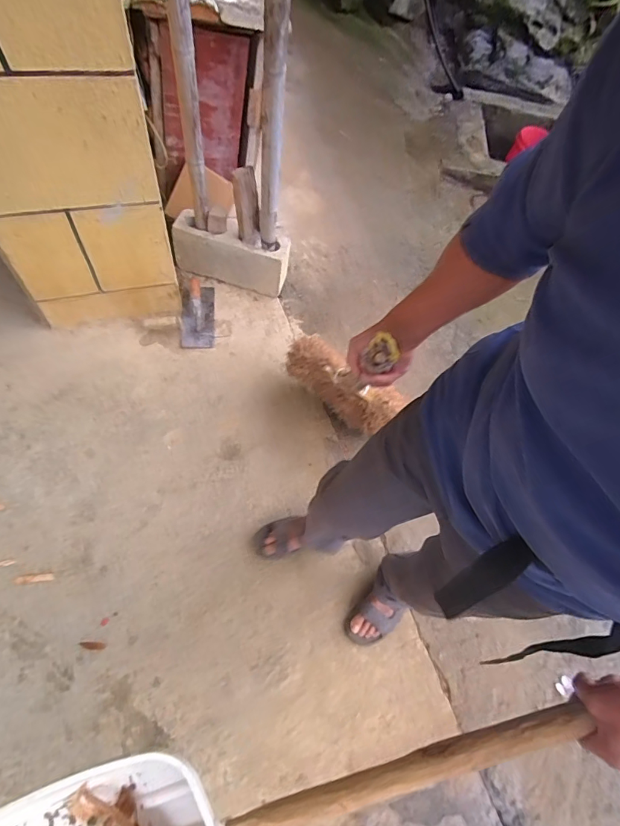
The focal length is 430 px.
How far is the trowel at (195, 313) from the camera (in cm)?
152.5
